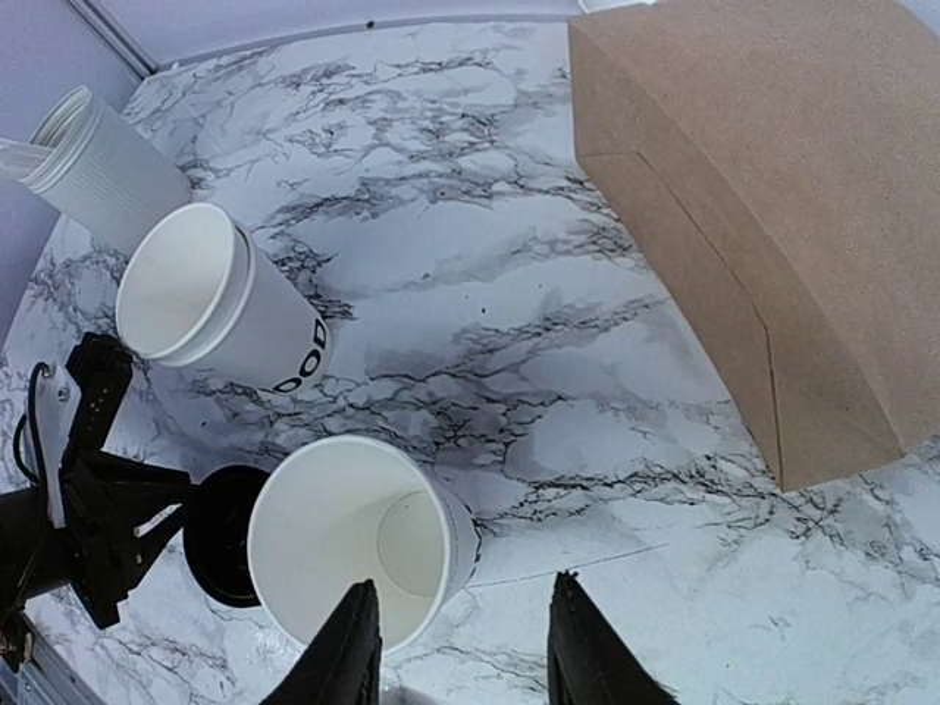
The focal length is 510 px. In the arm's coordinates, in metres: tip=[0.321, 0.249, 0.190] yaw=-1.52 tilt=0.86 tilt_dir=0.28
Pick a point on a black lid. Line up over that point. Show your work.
Black lid: at (221, 507)
Where the gripper would land: (545, 562)
Error right in the image ≈ -0.203 m
Error up in the image ≈ 0.027 m
Image right, in the arm's axes = (cos(yaw), sin(yaw)) = (cos(-1.52), sin(-1.52)) = (0.051, -0.999)
Image up, in the arm's axes = (-sin(yaw), cos(yaw)) = (0.999, 0.051)
Move = error right × image right + error up × image up = -0.203 × (0.051, -0.999) + 0.027 × (0.999, 0.051) = (0.017, 0.204) m
Target = tip + move = (0.321, 0.249) + (0.017, 0.204) = (0.338, 0.453) m
Length of the move = √(0.017² + 0.204²) = 0.205 m
Lined up to begin with (within 0.02 m)? 0.205 ≥ 0.02, so no
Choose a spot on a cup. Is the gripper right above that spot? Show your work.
Cup: at (226, 287)
Where the gripper would land: (545, 562)
Error right in the image ≈ -0.125 m
Error up in the image ≈ 0.121 m
Image right, in the arm's axes = (cos(yaw), sin(yaw)) = (cos(-1.52), sin(-1.52)) = (0.051, -0.999)
Image up, in the arm's axes = (-sin(yaw), cos(yaw)) = (0.999, 0.051)
Move = error right × image right + error up × image up = -0.125 × (0.051, -0.999) + 0.121 × (0.999, 0.051) = (0.115, 0.131) m
Target = tip + move = (0.321, 0.249) + (0.115, 0.131) = (0.436, 0.380) m
Length of the move = √(0.115² + 0.131²) = 0.174 m
Lined up (within 0.02 m)? 0.174 ≥ 0.02, so no
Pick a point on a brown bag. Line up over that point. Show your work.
Brown bag: at (758, 135)
Where the gripper would land: (545, 562)
Error right in the image ≈ 0.117 m
Error up in the image ≈ 0.161 m
Image right, in the arm's axes = (cos(yaw), sin(yaw)) = (cos(-1.52), sin(-1.52)) = (0.051, -0.999)
Image up, in the arm's axes = (-sin(yaw), cos(yaw)) = (0.999, 0.051)
Move = error right × image right + error up × image up = 0.117 × (0.051, -0.999) + 0.161 × (0.999, 0.051) = (0.167, -0.109) m
Target = tip + move = (0.321, 0.249) + (0.167, -0.109) = (0.488, 0.140) m
Length of the move = √(0.167² + (-0.109)²) = 0.199 m
Lined up to begin with (within 0.02 m)? 0.199 ≥ 0.02, so no
